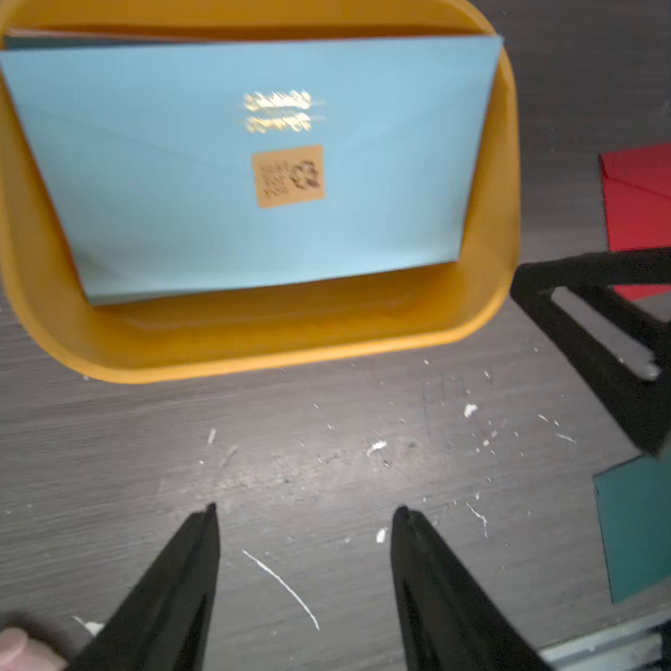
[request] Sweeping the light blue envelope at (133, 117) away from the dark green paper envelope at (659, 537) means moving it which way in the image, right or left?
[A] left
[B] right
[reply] [A] left
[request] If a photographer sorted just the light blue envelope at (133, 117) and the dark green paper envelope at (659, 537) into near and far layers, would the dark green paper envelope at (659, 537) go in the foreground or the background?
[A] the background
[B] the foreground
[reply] [A] the background
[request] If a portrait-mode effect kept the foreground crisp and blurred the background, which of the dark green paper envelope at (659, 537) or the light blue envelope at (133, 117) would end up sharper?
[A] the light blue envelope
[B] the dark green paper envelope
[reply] [A] the light blue envelope
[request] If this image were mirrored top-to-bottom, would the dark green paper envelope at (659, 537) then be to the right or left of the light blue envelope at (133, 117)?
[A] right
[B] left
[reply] [A] right
